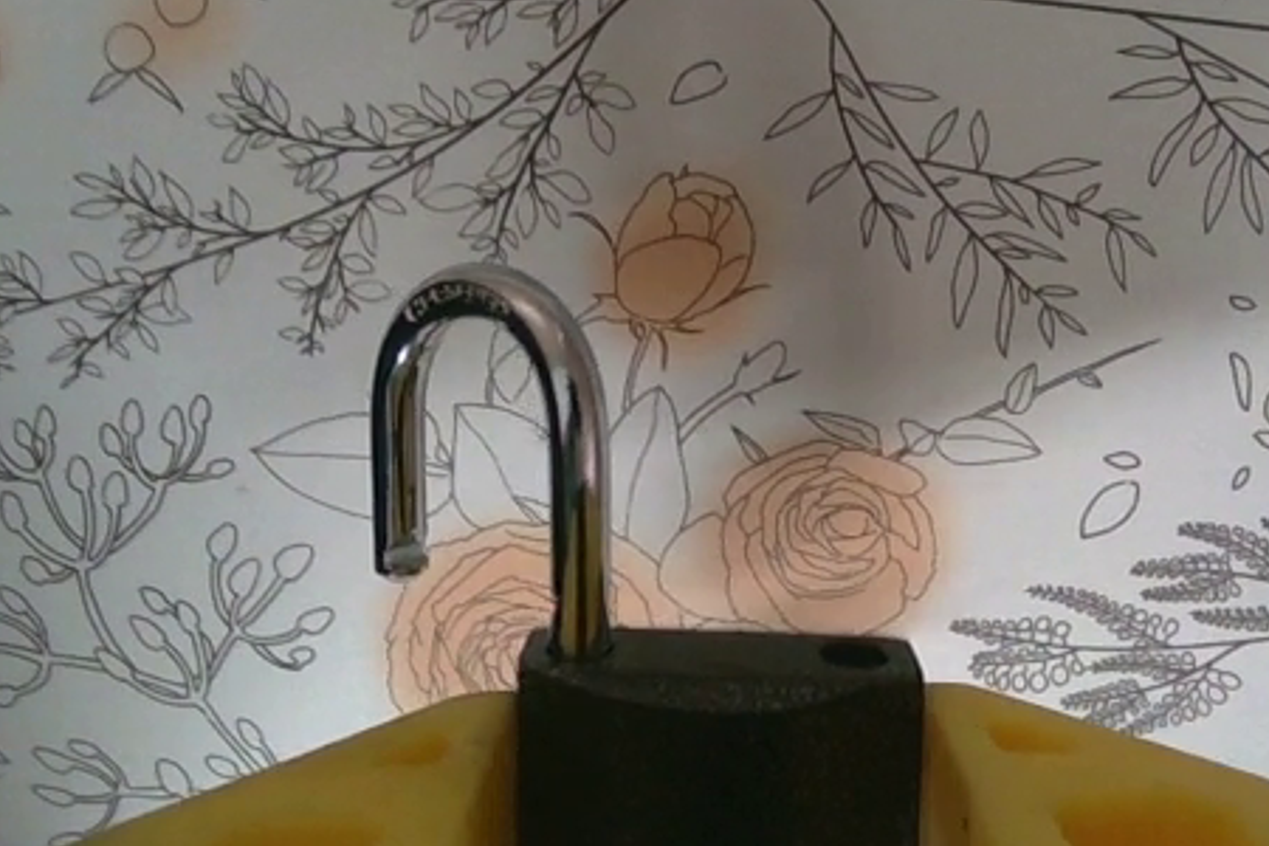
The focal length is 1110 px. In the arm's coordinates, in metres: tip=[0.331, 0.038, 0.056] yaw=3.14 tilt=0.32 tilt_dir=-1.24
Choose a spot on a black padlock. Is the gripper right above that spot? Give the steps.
Black padlock: at (720, 788)
Going straight down, the gripper lands at: (718, 740)
Offset right in the image ≈ 0.001 m
Offset up in the image ≈ 0.003 m
Image right, in the arm's axes = (cos(yaw), sin(yaw)) = (cos(3.14), sin(3.14)) = (-1.000, 0.002)
Image up, in the arm's axes = (-sin(yaw), cos(yaw)) = (-0.002, -1.000)
Move = offset right × image right + offset up × image up = 0.001 × (-1.000, 0.002) + 0.003 × (-0.002, -1.000) = (-0.001, -0.003) m
Goal = tip + move = (0.331, 0.038) + (-0.001, -0.003) = (0.330, 0.035) m
Distance to move = √((-0.001)² + (-0.003)²) = 0.003 m
Lined up (within 0.02 m)? 0.003 < 0.02, so yes
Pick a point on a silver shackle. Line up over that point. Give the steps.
Silver shackle: at (582, 463)
Going straight down, the gripper lands at: (718, 740)
Offset right in the image ≈ -0.011 m
Offset up in the image ≈ 0.024 m
Image right, in the arm's axes = (cos(yaw), sin(yaw)) = (cos(3.14), sin(3.14)) = (-1.000, 0.002)
Image up, in the arm's axes = (-sin(yaw), cos(yaw)) = (-0.002, -1.000)
Move = offset right × image right + offset up × image up = -0.011 × (-1.000, 0.002) + 0.024 × (-0.002, -1.000) = (0.011, -0.024) m
Goal = tip + move = (0.331, 0.038) + (0.011, -0.024) = (0.342, 0.014) m
Distance to move = √(0.011² + (-0.024)²) = 0.026 m
Lined up to begin with (within 0.02 m)? 0.026 ≥ 0.02, so no
